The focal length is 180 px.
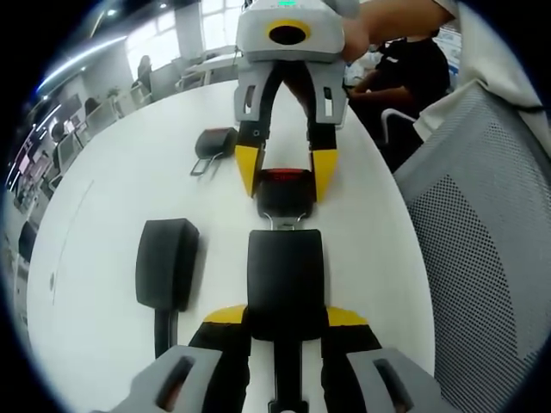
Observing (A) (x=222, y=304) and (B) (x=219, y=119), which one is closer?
(A) (x=222, y=304)

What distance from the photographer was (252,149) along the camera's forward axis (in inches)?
5.83

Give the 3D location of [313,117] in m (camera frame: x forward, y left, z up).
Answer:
(0.137, -0.026, 0.087)

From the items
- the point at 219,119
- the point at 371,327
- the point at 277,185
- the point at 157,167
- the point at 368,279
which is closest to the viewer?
the point at 371,327

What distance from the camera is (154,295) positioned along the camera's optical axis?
102mm

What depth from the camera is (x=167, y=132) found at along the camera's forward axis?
0.270 m

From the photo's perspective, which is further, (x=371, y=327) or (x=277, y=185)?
(x=277, y=185)

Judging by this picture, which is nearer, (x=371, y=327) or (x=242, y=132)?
(x=371, y=327)

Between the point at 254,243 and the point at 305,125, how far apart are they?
0.734 ft

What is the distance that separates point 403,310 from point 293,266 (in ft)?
0.351

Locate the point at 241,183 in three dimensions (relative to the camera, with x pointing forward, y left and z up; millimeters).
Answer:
(187, 44, 38)

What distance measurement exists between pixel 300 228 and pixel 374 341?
4.33 inches

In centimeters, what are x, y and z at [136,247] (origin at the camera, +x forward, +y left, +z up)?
(14.5, 15.4, -3.0)

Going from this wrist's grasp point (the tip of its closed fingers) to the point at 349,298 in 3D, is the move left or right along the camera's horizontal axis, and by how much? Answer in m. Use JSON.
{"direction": "right", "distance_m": 0.047}

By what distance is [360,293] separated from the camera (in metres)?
0.125

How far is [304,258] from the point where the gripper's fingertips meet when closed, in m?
0.038

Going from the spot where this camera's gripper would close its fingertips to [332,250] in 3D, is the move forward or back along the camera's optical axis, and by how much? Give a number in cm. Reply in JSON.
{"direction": "forward", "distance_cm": 3.0}

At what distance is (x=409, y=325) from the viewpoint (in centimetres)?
10.6

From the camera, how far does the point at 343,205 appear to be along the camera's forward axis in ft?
0.562

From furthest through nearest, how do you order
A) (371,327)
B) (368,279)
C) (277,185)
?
1. (277,185)
2. (368,279)
3. (371,327)

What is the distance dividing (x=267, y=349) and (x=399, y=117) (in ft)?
2.558

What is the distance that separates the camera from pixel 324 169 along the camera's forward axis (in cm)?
14.9

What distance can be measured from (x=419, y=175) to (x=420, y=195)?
0.080 ft

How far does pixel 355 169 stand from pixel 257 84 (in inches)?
5.60

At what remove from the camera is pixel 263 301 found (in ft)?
0.308

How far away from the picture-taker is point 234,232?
0.511 ft

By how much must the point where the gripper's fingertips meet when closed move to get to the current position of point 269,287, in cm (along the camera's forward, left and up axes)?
(-1.8, 1.1, 2.0)
